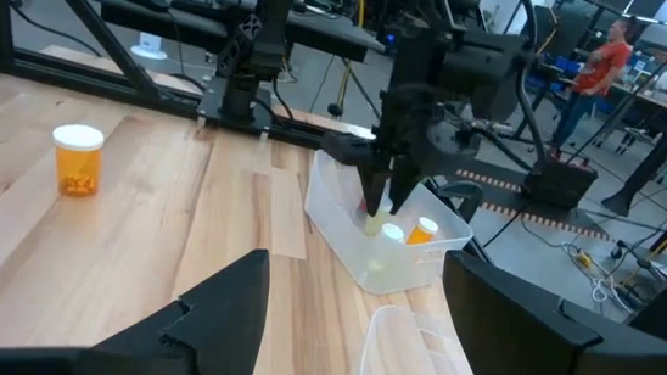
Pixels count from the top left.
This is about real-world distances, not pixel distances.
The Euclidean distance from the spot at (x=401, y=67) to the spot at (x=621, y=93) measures 4.97m.
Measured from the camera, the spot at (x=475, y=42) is 0.36m away.
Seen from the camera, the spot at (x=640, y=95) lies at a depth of 4.10m.
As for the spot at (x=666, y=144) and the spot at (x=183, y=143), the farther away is the spot at (x=666, y=144).
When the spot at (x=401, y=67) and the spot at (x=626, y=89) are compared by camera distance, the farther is the spot at (x=626, y=89).
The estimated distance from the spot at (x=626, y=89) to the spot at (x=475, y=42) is 4.96m.
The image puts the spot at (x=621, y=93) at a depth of 4.25m.
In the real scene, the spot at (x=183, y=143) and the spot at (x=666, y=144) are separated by 4.59m, point to point.
